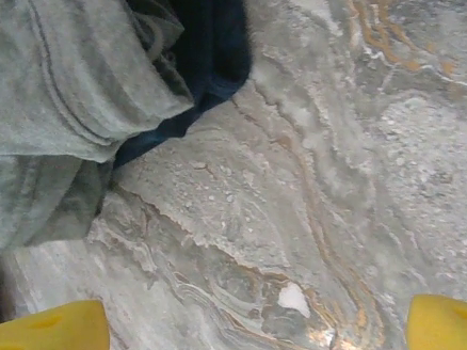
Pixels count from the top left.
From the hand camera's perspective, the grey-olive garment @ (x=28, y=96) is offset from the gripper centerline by 1.6 cm up.
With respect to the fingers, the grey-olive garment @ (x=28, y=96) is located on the left.
